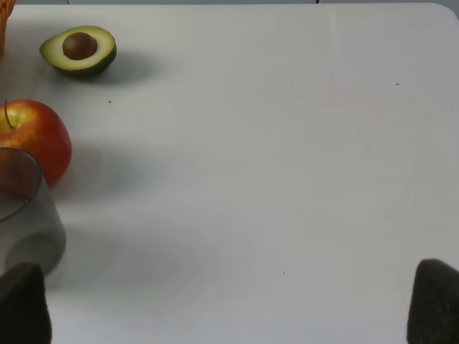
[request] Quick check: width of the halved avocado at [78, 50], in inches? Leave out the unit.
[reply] 2.9
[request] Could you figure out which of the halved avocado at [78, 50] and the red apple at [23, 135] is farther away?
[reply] halved avocado
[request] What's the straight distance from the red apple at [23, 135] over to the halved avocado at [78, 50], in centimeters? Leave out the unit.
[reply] 16.0
